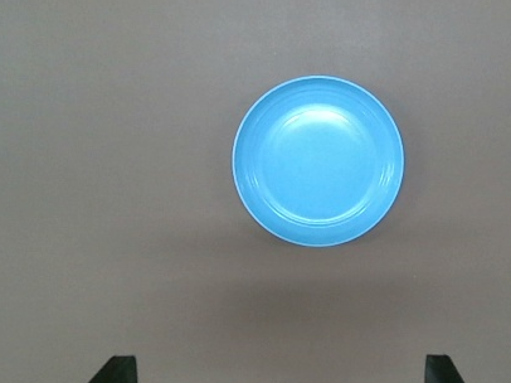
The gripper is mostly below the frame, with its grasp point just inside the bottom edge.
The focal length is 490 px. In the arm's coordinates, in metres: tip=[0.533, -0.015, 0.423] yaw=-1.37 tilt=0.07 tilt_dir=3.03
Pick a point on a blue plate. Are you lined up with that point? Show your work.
Blue plate: pixel (319, 160)
Going straight down, the gripper lands at: (313, 178)
Offset right in the picture ≈ 0.007 m
Offset up in the picture ≈ 0.021 m
Picture right, in the arm's axes = (cos(yaw), sin(yaw)) = (cos(-1.37), sin(-1.37)) = (0.199, -0.980)
Picture up, in the arm's axes = (-sin(yaw), cos(yaw)) = (0.980, 0.199)
Move = offset right × picture right + offset up × picture up = 0.007 × (0.199, -0.980) + 0.021 × (0.980, 0.199) = (0.022, -0.003) m
Goal = tip + move = (0.533, -0.015) + (0.022, -0.003) = (0.555, -0.018) m
Length of the move = √(0.022² + (-0.003)²) = 0.022 m
Lined up (within 0.02 m)? 0.022 ≥ 0.02, so no
